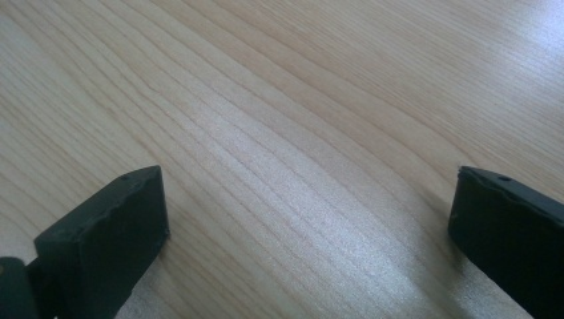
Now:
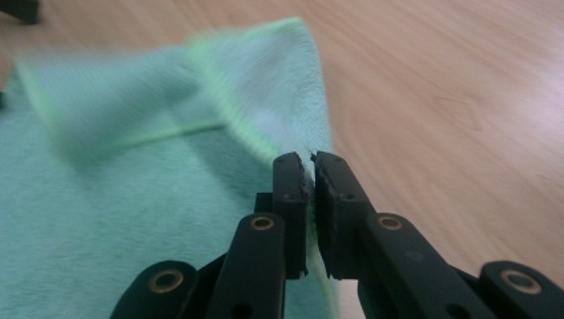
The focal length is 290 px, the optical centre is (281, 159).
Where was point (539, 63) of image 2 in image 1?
out of view
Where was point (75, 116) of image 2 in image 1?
out of view
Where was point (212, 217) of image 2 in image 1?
out of view
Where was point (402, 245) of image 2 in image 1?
on the gripper
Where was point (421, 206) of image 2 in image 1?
out of view
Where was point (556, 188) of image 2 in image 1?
out of view
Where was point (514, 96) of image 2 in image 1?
out of view
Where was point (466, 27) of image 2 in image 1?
out of view
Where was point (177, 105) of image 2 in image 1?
out of view
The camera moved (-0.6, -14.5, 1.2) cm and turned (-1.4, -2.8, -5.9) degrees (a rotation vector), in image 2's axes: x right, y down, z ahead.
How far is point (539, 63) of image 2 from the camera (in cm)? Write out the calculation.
Match in image 1: out of view, so can't triangulate
Estimated depth ≈ 19.2 cm
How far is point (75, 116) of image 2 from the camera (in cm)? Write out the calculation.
Match in image 1: out of view, so can't triangulate
Estimated depth ≈ 16.2 cm
